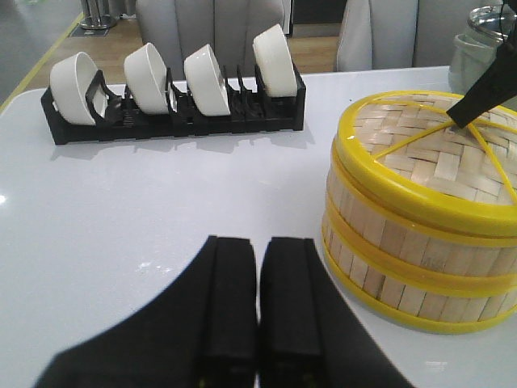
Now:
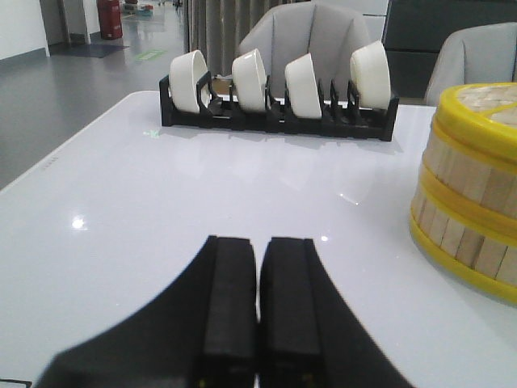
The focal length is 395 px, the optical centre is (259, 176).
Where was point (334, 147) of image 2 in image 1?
[248, 146]
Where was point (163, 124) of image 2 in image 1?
[57, 143]
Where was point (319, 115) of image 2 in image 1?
[228, 113]
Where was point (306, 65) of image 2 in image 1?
[205, 60]
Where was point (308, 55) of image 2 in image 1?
[206, 46]
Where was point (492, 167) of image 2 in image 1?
[386, 218]
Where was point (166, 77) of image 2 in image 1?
[48, 90]
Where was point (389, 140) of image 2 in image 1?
[301, 128]
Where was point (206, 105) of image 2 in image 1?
[102, 113]
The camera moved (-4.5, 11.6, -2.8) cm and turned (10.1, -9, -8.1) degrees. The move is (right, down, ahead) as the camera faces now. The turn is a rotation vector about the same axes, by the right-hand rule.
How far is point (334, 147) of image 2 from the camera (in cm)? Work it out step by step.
Match in image 1: (248, 146)
Lens distortion: small
Without the rotation = (248, 146) rotated by (-10.1, 9, 8.1) degrees = (310, 219)
Shift in y = 219 - 147 = 72 px
Pixels from centre = 219 - 176 = 43 px
Depth = (focal length * move down - pixels from centre * move ahead) / shift = (395 * 11.6 - 43 * (-2.8)) / 72 = (4582 - (-120.4)) / 72 = 4702.4 / 72 = 65.3 cm
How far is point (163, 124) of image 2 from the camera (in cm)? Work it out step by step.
Match in image 1: (57, 143)
Lens distortion: small
Without the rotation = (57, 143) rotated by (-10.1, 9, 8.1) degrees = (132, 190)
Shift in y = 190 - 124 = 66 px
Pixels from centre = 190 - 176 = 14 px
Depth = (focal length * move down - pixels from centre * move ahead) / shift = (395 * 11.6 - 14 * (-2.8)) / 66 = (4582 - (-39.2)) / 66 = 4621.2 / 66 = 70.0 cm
